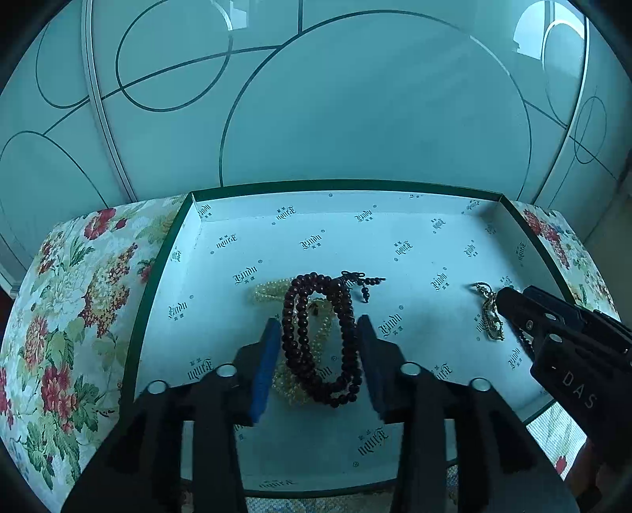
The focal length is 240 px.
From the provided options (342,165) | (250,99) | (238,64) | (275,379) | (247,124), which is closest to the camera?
(275,379)

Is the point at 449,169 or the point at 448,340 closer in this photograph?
the point at 448,340

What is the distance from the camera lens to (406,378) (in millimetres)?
71

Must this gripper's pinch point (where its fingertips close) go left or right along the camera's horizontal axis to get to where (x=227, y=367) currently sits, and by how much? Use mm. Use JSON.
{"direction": "left", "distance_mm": 33}

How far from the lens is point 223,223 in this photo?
0.689 feet

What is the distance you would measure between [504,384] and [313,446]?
13.8 centimetres

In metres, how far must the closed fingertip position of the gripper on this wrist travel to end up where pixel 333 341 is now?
0.022

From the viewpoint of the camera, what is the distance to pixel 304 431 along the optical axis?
11.0cm

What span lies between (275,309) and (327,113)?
0.215 metres

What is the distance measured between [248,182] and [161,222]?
125 mm

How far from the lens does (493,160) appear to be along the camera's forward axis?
274mm

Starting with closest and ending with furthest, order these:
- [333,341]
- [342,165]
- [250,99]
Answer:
1. [333,341]
2. [250,99]
3. [342,165]

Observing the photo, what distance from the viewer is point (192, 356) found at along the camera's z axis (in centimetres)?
13.3

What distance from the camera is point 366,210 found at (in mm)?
223

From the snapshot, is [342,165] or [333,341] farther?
[342,165]

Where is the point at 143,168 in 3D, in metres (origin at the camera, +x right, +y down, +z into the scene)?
(-0.241, -0.132, 0.249)

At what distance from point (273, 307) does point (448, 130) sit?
0.965ft

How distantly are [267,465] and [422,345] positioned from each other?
0.121 meters

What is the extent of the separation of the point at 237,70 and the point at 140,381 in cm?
28.3

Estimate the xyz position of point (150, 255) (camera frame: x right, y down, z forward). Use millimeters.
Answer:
(-158, -8, 188)

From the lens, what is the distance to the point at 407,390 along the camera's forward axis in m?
0.069

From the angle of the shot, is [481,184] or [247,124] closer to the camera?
[247,124]

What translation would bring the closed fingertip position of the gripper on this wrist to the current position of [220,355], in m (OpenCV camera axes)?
(-0.062, 0.023, 0.005)

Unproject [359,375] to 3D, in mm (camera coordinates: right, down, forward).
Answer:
(22, 59, 118)

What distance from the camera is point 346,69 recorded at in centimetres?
19.2

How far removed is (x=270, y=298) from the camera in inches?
6.42

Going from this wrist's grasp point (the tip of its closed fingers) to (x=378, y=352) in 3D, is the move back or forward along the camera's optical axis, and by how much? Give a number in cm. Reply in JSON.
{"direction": "back", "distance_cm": 4.5}
